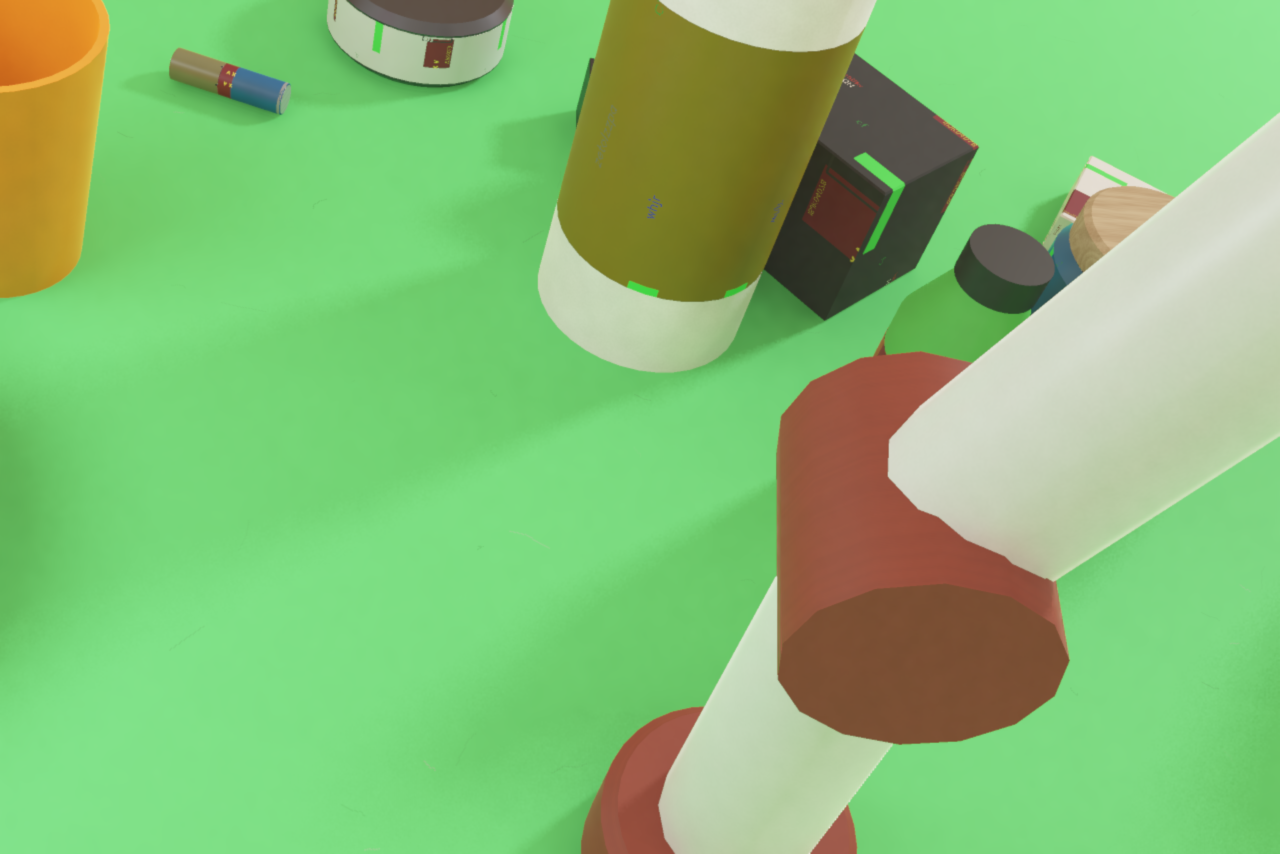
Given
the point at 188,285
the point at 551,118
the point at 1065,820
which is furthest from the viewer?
the point at 551,118

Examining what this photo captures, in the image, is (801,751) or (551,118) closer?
(801,751)

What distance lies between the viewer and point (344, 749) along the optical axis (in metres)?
0.430

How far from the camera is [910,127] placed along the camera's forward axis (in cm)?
60.4

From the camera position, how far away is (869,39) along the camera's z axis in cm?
79.0

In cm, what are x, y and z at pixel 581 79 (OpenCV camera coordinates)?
(-2.9, -17.1, 69.5)

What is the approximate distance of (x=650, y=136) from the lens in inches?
19.43

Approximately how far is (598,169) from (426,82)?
170mm

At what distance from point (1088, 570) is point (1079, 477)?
1.036ft

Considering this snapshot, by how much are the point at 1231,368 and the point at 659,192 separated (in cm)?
29.2

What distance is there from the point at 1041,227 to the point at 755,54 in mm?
298

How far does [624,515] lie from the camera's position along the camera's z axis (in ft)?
1.702

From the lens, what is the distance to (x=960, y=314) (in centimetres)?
47.2

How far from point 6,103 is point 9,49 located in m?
0.078

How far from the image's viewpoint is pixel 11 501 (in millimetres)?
459

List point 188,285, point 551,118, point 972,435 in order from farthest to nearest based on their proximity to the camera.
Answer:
point 551,118
point 188,285
point 972,435

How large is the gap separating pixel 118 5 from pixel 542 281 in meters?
0.245

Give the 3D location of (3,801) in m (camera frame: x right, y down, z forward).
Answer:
(-0.178, 0.105, 0.395)

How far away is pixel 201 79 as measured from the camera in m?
0.609

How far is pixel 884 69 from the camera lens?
773mm

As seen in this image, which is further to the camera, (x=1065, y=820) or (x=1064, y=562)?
(x=1065, y=820)

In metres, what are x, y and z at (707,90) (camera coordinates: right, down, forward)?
(0.023, -0.113, 0.473)

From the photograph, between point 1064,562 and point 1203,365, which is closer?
point 1203,365
